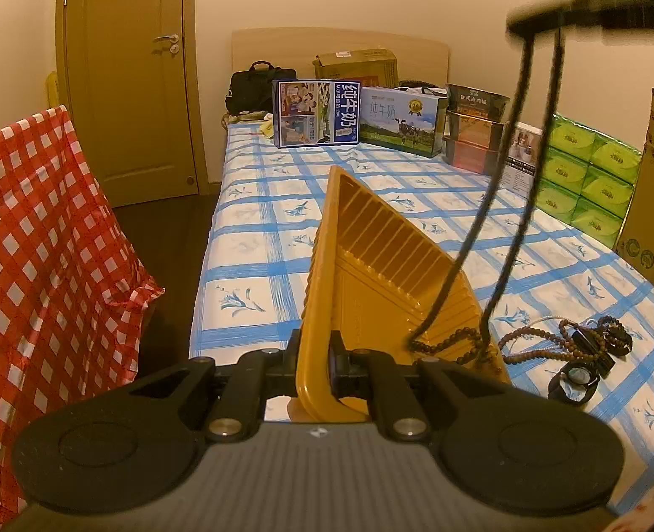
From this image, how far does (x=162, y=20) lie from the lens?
1.188 meters

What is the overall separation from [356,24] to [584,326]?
1.890 meters

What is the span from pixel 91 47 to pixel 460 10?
2.348m

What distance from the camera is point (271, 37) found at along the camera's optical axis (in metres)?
1.387

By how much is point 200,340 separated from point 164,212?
5.323 feet

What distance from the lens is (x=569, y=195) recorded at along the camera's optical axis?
1.926 feet

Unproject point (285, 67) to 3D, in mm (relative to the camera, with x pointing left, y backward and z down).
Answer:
(227, -1501, -1109)

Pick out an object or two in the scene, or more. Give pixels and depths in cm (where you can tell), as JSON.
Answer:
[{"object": "watch", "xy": [575, 379], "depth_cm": 25.7}, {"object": "yellow plastic tray", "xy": [381, 262], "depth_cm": 35.9}, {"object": "door", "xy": [137, 89], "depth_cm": 139.2}, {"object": "red-checked table", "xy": [44, 245]}]

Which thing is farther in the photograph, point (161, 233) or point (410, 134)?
point (161, 233)

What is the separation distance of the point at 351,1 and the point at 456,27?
0.740m

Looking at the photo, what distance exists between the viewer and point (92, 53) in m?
1.148

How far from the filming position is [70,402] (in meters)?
0.350

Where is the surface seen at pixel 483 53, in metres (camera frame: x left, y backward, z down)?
(-0.954, -1.400, -1.269)

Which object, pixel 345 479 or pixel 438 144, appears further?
pixel 438 144

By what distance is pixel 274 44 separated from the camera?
141.5cm

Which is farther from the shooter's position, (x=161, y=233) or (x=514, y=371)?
(x=161, y=233)

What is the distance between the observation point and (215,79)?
4.899ft

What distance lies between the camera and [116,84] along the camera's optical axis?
132.5cm
